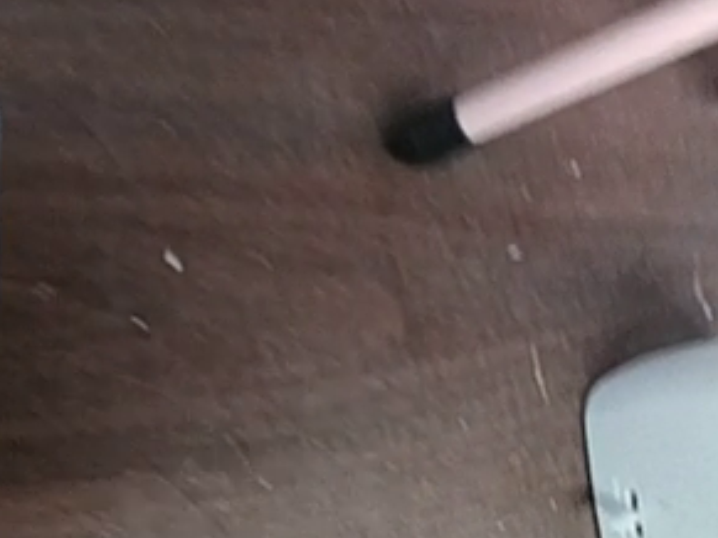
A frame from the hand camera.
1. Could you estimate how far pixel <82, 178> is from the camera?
Approx. 24 cm.
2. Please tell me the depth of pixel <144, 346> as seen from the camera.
Approx. 23 cm.
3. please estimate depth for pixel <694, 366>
Approx. 26 cm.
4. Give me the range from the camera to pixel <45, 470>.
Approx. 21 cm.
